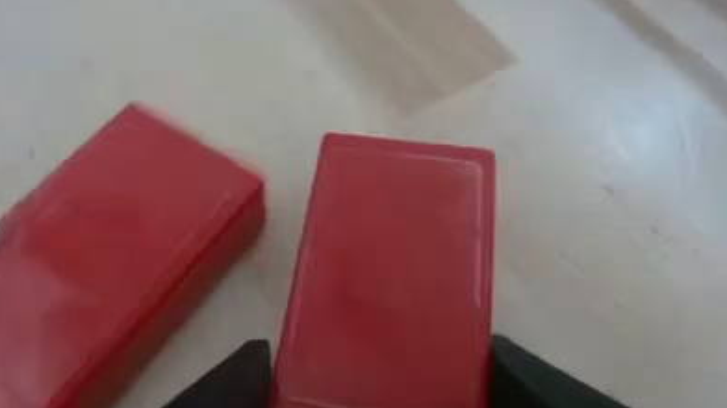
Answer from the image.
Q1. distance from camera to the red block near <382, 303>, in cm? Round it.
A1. 10 cm.

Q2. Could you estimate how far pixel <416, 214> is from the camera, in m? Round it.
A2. 0.11 m.

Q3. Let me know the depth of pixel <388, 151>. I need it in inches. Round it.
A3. 4 in.

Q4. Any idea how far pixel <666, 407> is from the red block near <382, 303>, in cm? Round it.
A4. 6 cm.

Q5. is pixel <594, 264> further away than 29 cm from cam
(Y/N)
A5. N.

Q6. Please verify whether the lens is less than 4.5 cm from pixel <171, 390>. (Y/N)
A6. N.

